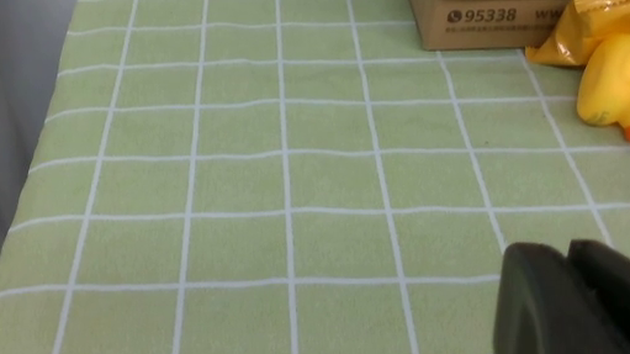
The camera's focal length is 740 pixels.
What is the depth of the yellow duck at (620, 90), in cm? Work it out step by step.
Real size: about 4.7 cm
Opposite edges: (620, 33), (620, 125)
Size in pixels = 125 - 33 = 92 px
Depth = focal length * real size / size in pixels = 740 * 4.7 / 92 = 37.8 cm
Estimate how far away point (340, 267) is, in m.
0.326
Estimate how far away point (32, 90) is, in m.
0.729
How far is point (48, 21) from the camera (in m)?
0.679
